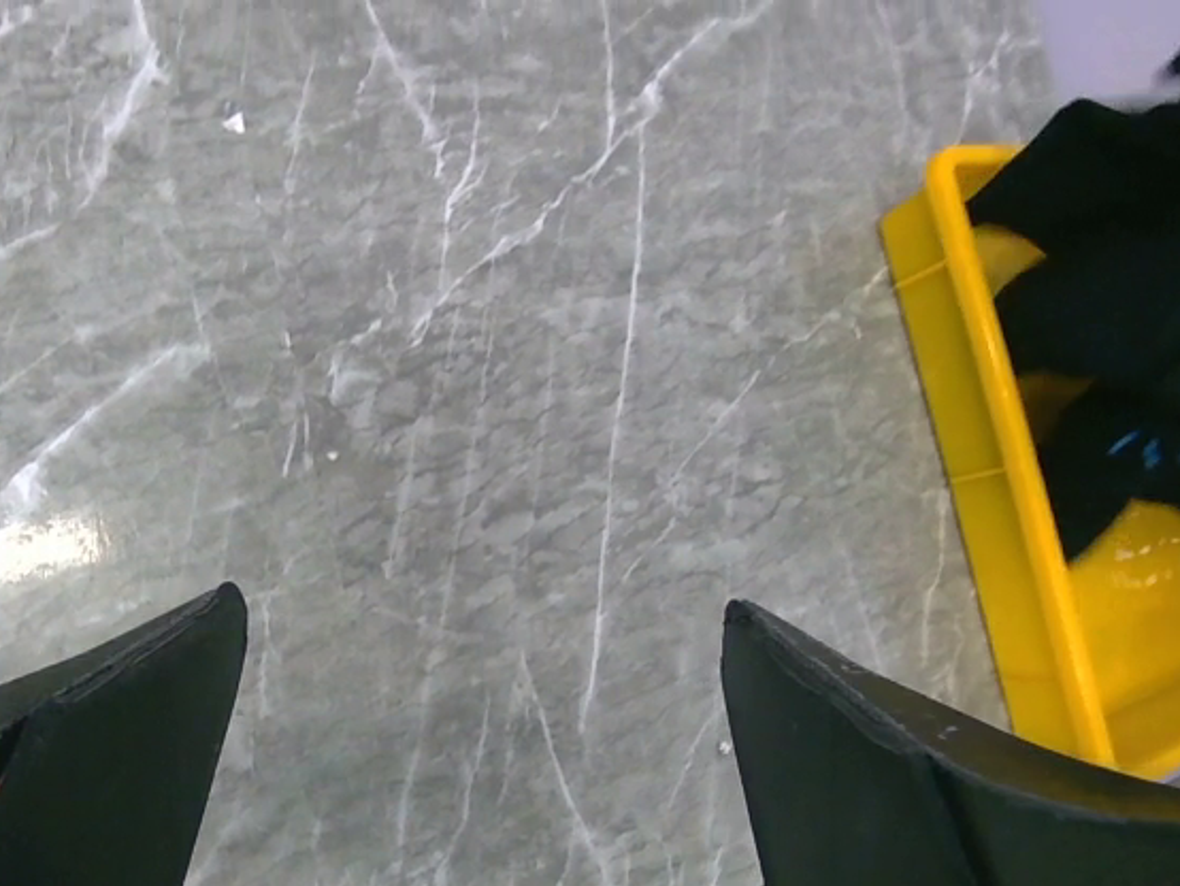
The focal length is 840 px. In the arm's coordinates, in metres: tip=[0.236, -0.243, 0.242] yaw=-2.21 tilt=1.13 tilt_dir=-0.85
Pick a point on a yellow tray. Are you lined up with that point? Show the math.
Yellow tray: at (1074, 697)
Spot straight below the gripper: (284, 656)
Error right in the image ≈ 0.411 m
Error up in the image ≈ -0.015 m
Image right, in the arm's axes = (cos(yaw), sin(yaw)) = (cos(-2.21), sin(-2.21)) = (-0.597, -0.803)
Image up, in the arm's axes = (-sin(yaw), cos(yaw)) = (0.803, -0.597)
Move = error right × image right + error up × image up = 0.411 × (-0.597, -0.803) + (-0.015) × (0.803, -0.597) = (-0.257, -0.321) m
New position = tip + move = (0.236, -0.243) + (-0.257, -0.321) = (-0.021, -0.564) m
Length of the move = √((-0.257)² + (-0.321)²) = 0.411 m
Lined up (within 0.02 m)? 0.411 ≥ 0.02, so no
